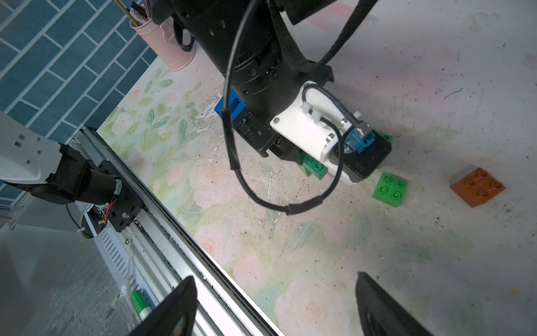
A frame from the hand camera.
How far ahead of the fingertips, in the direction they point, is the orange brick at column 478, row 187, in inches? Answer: around 5.1 in
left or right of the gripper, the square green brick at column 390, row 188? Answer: right
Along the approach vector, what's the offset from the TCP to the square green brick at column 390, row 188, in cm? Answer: around 15.4 cm
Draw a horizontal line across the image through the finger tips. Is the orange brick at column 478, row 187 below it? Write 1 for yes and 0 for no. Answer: 0
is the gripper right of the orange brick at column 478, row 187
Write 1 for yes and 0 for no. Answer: 0
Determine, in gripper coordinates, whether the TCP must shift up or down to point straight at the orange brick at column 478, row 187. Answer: down
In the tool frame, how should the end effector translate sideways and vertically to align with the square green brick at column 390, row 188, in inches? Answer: 6.1 in to the right and 1.6 in down
